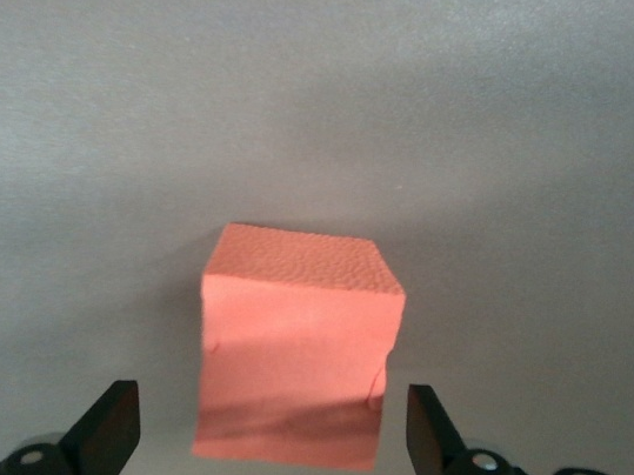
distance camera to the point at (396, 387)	0.20m
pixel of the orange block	(297, 345)
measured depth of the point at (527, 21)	0.16m
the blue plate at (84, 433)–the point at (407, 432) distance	Not in view
